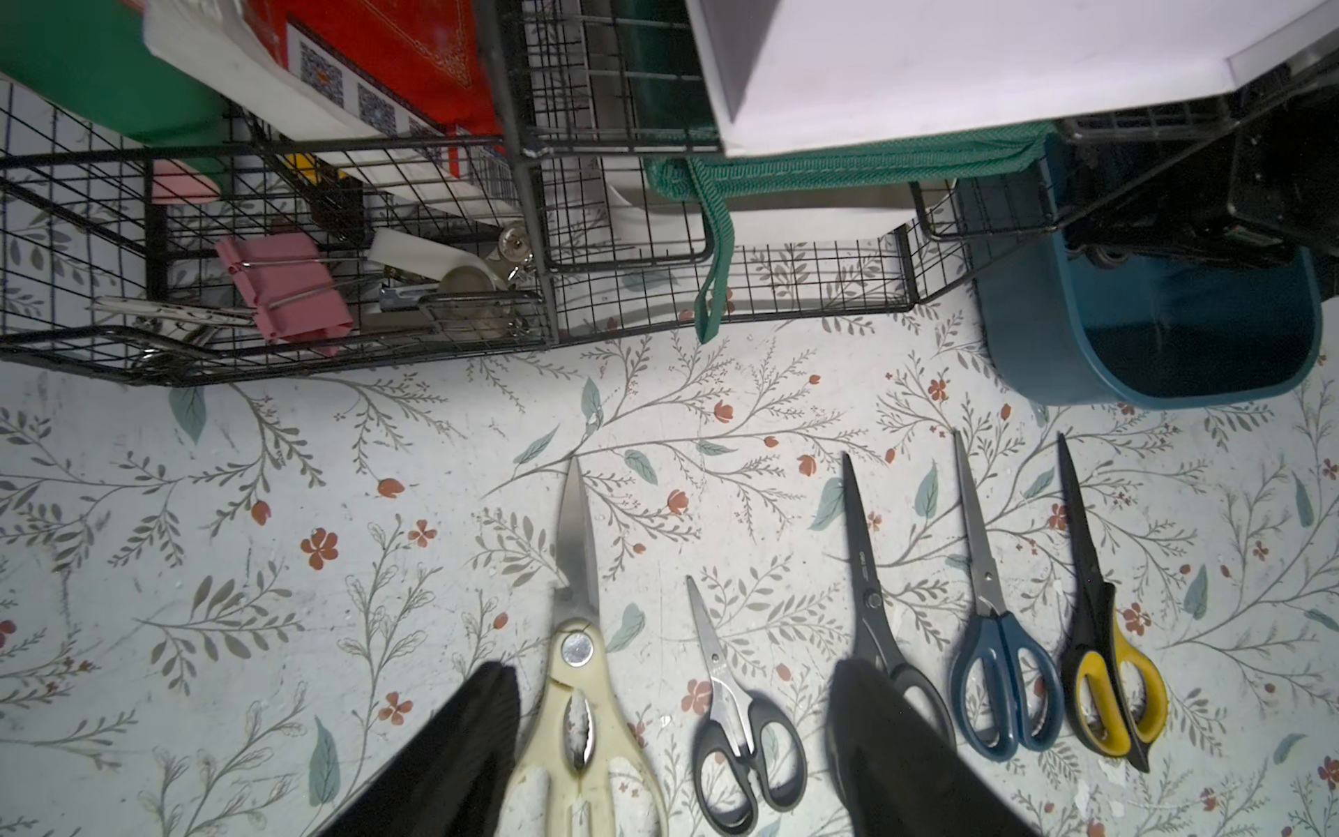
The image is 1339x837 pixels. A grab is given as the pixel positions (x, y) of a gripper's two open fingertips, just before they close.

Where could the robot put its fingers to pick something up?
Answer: [[1067, 737], [1146, 646]]

